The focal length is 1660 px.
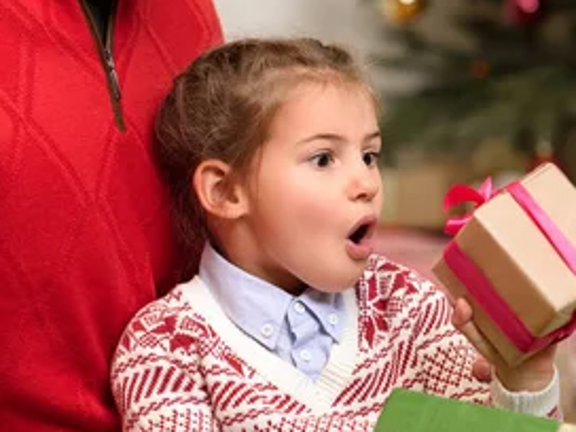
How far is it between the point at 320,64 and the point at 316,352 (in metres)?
0.28

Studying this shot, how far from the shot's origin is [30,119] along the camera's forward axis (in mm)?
1487

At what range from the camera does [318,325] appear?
1611 millimetres

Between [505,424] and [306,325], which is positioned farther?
[306,325]

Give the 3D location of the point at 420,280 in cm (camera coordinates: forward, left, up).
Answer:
(171, -13, -7)

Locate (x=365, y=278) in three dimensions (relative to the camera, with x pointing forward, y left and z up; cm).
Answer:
(169, -8, -6)

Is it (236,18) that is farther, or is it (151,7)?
(236,18)

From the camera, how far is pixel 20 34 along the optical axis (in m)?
1.51

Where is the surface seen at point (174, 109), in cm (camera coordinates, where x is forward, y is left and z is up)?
(164, 11, 11)

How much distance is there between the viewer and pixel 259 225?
162 cm

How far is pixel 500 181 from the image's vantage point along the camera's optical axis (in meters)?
4.10

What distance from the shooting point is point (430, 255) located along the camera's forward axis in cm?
361

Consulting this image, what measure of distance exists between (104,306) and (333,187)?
243 mm

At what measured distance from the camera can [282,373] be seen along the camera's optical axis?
157cm

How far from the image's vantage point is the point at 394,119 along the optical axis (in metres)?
4.16

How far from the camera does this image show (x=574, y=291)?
55.0 inches

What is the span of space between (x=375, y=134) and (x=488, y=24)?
281 centimetres

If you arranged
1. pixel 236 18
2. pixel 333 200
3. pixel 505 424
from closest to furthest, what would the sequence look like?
pixel 505 424 → pixel 333 200 → pixel 236 18

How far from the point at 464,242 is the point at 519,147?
9.28ft

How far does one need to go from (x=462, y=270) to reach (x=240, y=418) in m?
0.25

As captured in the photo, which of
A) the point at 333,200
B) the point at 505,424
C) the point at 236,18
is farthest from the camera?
the point at 236,18

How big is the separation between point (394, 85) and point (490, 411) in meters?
3.36

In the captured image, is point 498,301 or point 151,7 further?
point 151,7
